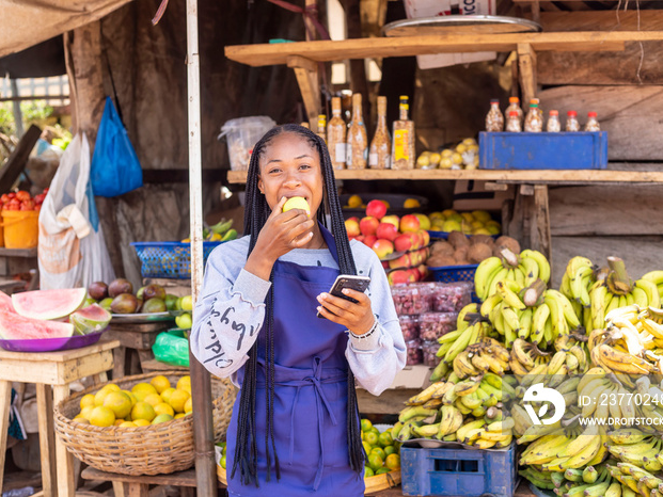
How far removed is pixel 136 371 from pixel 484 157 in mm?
2375

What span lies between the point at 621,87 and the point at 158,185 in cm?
373

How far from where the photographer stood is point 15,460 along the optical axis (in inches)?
179

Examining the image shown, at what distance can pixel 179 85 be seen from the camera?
20.0 feet

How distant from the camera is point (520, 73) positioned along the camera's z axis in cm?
407

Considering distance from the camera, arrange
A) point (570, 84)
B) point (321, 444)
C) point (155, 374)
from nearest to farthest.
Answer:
point (321, 444) → point (155, 374) → point (570, 84)

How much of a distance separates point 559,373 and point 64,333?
2.10 metres

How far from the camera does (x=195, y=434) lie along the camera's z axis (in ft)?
9.18

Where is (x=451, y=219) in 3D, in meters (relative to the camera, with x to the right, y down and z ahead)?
(0.81, -0.20, 4.72)

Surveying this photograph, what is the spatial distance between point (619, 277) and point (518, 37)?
1505 millimetres

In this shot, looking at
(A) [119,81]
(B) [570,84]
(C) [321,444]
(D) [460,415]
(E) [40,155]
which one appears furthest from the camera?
(E) [40,155]

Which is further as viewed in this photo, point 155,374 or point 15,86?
point 15,86

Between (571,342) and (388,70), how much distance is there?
4387 mm

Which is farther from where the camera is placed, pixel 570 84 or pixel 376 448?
pixel 570 84

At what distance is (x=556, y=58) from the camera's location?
14.1ft

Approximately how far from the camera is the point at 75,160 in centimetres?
498

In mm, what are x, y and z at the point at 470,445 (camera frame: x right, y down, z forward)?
(526, 746, 2626)

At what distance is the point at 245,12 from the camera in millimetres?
6588

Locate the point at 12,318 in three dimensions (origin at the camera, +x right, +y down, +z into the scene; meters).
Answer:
(-1.43, 0.31, 3.11)

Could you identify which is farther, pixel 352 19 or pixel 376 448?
pixel 352 19

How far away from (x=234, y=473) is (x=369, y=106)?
18.6ft

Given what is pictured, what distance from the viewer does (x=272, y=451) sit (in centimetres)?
186

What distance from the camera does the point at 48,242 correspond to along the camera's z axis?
4872 mm
